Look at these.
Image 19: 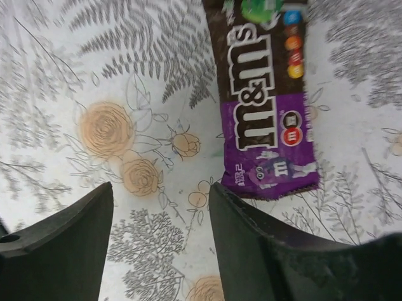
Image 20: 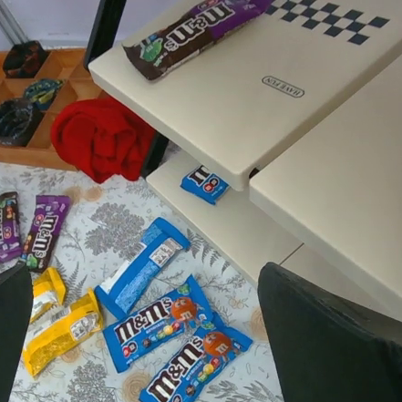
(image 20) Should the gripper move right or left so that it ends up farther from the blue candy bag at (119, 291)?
right
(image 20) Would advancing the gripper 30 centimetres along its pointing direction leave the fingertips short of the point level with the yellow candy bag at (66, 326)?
Nope
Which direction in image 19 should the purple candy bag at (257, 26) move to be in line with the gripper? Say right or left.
left
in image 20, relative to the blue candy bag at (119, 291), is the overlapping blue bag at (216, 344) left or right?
right
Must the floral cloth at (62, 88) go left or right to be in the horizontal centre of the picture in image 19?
right
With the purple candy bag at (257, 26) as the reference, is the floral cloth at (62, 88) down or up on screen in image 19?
down
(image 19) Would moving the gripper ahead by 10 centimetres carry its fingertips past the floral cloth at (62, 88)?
Yep
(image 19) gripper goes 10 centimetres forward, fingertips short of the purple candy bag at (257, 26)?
Nope
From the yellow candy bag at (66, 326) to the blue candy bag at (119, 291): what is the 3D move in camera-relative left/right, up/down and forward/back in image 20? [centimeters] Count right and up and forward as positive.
[6.7, 4.3, 0.9]
